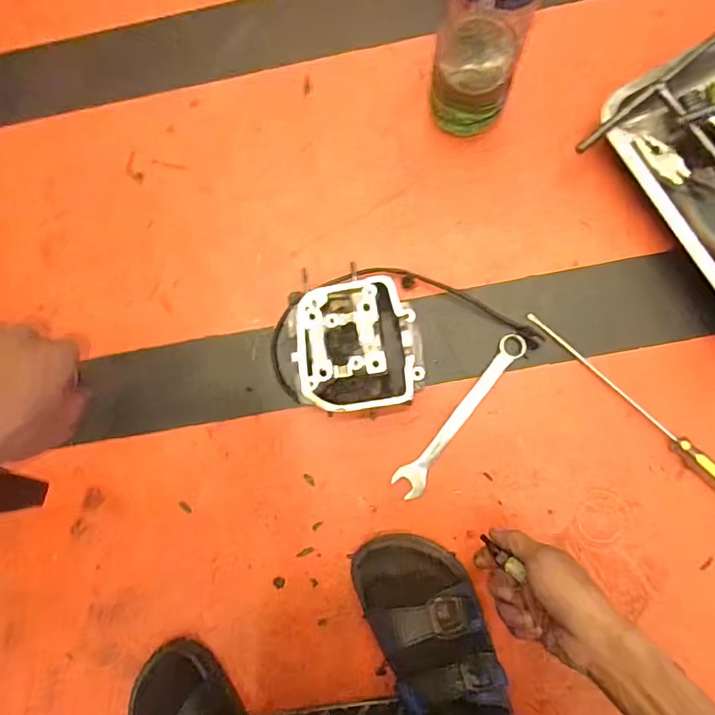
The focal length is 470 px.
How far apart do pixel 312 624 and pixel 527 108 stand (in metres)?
0.61

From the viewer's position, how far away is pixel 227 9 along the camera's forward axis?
0.59 meters

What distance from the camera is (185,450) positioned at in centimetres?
51.9

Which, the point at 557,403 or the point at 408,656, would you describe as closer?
the point at 408,656

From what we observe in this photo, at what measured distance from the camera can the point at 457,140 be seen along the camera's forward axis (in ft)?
1.73

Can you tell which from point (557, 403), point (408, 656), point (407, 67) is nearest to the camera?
point (408, 656)

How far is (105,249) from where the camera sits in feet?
1.80

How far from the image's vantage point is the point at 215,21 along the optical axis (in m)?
0.59

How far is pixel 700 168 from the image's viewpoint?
474 mm

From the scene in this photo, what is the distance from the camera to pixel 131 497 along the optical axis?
0.52 metres

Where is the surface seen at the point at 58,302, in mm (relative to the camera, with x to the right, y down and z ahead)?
(-346, -63, 540)

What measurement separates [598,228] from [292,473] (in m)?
0.42

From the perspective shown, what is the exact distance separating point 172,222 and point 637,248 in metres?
0.52

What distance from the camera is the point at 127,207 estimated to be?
551 mm

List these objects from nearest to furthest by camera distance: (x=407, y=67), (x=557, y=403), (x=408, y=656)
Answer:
(x=408, y=656), (x=557, y=403), (x=407, y=67)

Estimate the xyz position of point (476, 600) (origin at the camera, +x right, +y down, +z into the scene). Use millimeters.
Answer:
(118, 241, 464)

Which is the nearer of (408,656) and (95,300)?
(408,656)

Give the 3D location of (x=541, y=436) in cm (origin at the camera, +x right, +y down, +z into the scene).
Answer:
(19.0, 8.2, 48.4)

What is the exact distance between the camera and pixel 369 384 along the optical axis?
46.3 centimetres

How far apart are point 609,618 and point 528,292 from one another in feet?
1.01

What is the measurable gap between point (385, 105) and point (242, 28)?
0.24m

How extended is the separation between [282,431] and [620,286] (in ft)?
1.30
